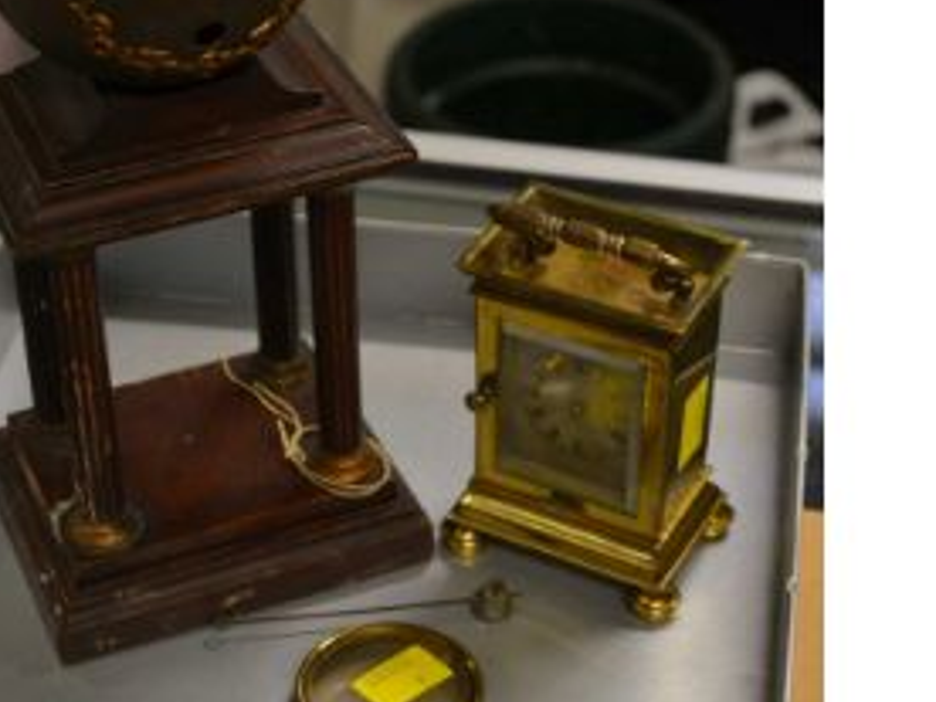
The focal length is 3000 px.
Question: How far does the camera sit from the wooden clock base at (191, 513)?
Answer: 93.9 centimeters

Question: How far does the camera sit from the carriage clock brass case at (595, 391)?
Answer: 91.8 centimeters

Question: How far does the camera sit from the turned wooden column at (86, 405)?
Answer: 89.4 centimeters

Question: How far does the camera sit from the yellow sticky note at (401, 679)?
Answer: 91.5 centimeters

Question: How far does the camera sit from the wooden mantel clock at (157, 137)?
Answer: 86.4 centimeters

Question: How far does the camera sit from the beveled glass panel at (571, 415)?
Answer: 92.8 centimeters

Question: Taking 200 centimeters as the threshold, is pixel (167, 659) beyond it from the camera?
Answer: No

